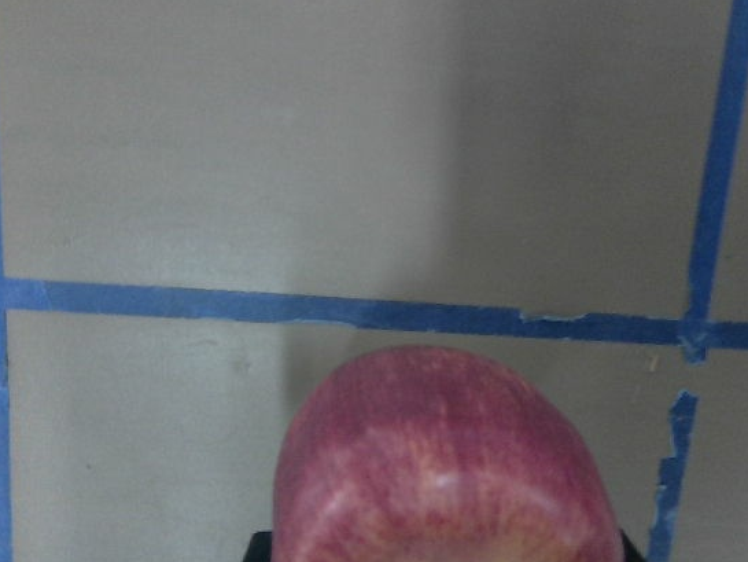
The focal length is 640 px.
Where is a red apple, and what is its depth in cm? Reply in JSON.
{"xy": [446, 524], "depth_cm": 11.5}
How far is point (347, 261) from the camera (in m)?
0.212
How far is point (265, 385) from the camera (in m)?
0.218
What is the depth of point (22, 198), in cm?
20.1
